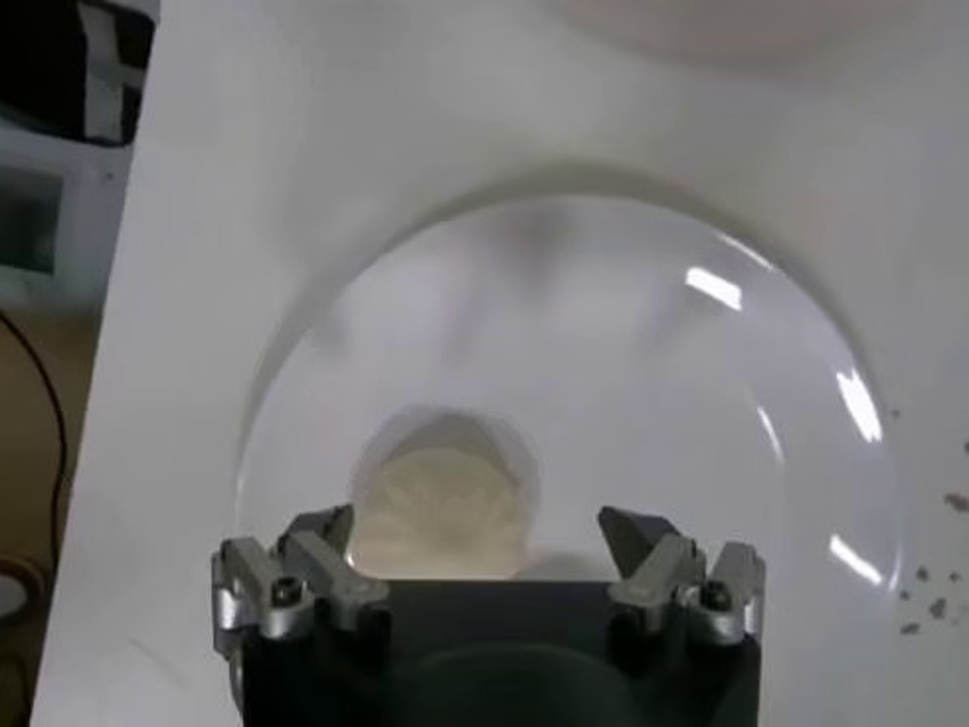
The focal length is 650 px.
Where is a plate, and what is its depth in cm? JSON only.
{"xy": [574, 321], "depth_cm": 31.3}
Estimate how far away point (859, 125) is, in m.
0.333
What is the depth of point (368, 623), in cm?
14.7
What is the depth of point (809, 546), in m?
0.326
